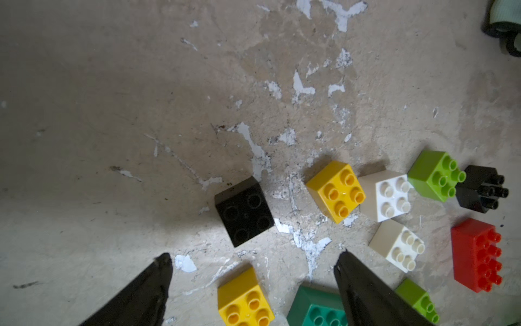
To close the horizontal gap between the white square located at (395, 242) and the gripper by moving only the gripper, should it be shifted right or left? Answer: Right.
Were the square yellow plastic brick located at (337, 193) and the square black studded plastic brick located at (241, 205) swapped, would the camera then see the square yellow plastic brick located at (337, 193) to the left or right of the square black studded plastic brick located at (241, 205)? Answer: Left.
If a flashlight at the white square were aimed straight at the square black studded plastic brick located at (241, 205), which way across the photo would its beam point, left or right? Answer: Left.
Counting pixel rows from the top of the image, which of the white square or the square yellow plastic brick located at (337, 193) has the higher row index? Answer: The white square.
